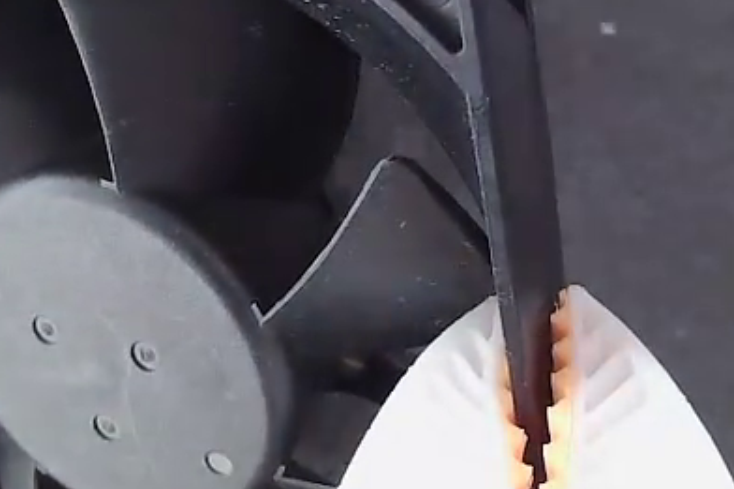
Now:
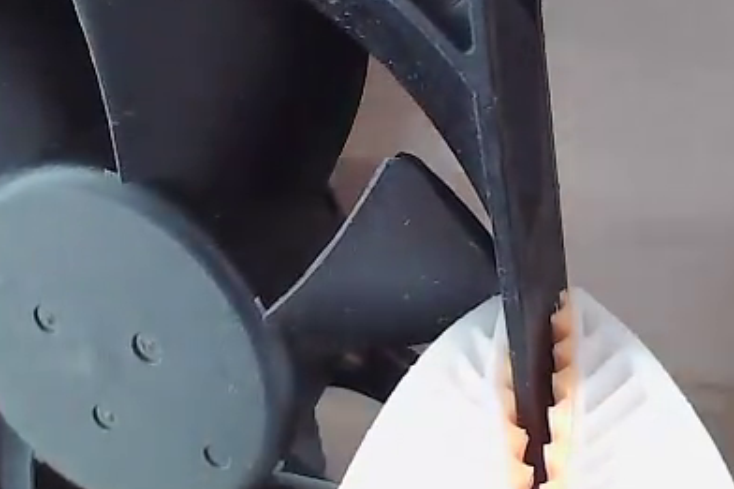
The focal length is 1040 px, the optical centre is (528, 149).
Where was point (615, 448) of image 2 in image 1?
moved
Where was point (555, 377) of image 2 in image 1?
moved
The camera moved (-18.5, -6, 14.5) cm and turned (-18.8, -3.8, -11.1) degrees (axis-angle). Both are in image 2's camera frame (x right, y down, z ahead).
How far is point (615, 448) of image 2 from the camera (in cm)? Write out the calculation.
Same point in image 1: it moved, so can't triangulate
Depth by eye ≈ 11.7 cm
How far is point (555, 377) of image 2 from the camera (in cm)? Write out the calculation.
Same point in image 1: it moved, so can't triangulate
Depth by eye ≈ 13.0 cm
